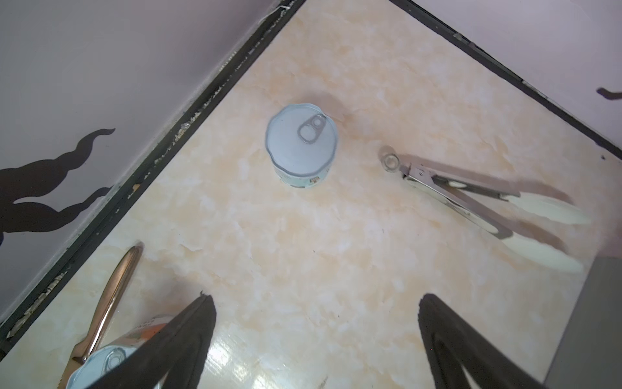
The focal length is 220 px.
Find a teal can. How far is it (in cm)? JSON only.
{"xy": [301, 133], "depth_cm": 22.0}
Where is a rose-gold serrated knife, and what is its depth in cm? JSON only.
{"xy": [85, 347], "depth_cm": 22.3}
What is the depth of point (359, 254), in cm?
26.2
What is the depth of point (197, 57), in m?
0.299
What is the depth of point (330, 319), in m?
0.247
